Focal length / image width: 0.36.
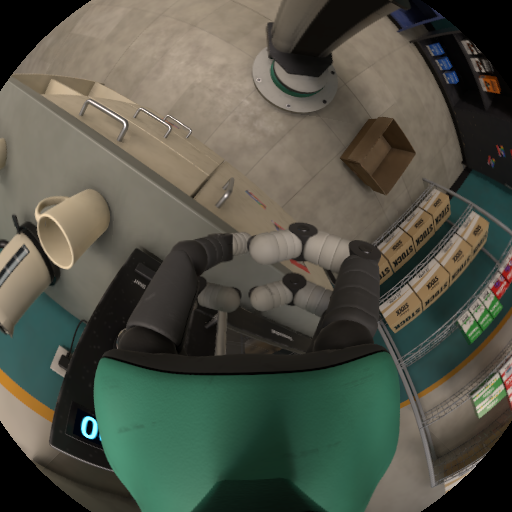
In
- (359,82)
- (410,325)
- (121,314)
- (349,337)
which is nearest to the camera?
(349,337)

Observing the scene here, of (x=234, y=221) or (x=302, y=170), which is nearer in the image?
(x=234, y=221)

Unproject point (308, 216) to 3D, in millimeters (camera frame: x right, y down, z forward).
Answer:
(350, -263, 1170)

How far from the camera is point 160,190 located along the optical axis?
0.665ft

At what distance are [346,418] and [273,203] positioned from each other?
3.055 ft

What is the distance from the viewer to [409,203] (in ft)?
3.682

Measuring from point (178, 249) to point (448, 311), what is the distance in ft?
5.226

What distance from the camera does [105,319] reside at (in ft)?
0.446

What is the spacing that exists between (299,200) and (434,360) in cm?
146.3

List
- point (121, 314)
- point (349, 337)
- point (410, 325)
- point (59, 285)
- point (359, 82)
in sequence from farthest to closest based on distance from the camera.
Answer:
point (410, 325), point (359, 82), point (59, 285), point (121, 314), point (349, 337)

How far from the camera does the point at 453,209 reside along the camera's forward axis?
938mm

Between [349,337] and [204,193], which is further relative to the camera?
[204,193]

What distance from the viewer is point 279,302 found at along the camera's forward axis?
0.109 meters

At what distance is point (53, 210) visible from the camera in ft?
0.368

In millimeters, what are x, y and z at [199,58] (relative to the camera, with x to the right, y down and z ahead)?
(-307, -1075, 541)

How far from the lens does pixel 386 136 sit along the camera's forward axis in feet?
2.613

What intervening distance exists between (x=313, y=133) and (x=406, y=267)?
1302 millimetres

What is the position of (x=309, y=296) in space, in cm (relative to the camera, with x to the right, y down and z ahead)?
(3.2, 2.4, 10.6)

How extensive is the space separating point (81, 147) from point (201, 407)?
1.060 ft

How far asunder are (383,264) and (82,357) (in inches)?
56.15

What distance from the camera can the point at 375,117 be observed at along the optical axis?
76.1 centimetres

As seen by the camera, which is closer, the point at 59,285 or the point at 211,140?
the point at 59,285

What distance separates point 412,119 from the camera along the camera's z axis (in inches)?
28.14
